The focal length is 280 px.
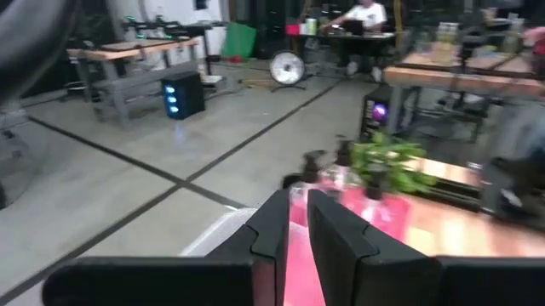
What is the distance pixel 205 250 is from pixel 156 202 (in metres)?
1.90

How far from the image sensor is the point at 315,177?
405mm

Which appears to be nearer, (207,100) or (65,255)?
(65,255)

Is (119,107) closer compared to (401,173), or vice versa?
(401,173)

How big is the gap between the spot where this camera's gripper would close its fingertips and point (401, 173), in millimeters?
435

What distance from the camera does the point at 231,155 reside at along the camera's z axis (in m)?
2.62

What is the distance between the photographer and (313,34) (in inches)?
151.77

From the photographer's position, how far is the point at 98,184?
2.26 m

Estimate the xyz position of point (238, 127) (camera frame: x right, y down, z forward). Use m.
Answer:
(-0.418, -0.330, 3.183)

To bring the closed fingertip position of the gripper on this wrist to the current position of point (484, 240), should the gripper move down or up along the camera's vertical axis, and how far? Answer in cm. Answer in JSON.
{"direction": "down", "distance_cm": 13.5}

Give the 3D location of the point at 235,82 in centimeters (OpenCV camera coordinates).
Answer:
(-62.9, -119.5, 446.8)

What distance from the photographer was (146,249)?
1.63 meters

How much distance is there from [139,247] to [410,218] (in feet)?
5.25

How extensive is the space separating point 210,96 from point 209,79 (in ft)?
0.95

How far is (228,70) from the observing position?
5067 millimetres

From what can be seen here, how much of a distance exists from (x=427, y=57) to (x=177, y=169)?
84.23 inches

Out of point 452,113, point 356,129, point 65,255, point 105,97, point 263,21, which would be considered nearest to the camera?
point 65,255

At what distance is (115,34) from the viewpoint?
3481mm

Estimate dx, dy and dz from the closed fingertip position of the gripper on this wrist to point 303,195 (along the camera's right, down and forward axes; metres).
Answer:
(0.034, 0.041, 0.308)

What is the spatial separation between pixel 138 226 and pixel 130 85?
2.10 metres

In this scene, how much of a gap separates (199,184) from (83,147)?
1.57 metres

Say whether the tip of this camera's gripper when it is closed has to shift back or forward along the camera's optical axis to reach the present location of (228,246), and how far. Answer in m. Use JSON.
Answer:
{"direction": "back", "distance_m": 0.046}

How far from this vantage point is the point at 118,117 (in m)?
3.49

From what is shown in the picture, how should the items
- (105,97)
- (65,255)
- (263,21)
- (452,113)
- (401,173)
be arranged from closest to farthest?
(401,173) → (65,255) → (452,113) → (105,97) → (263,21)

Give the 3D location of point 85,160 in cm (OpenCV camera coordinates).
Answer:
(-180.8, 4.4, 261.9)

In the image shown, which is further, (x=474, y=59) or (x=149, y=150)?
(x=149, y=150)

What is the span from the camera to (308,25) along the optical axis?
389.0cm
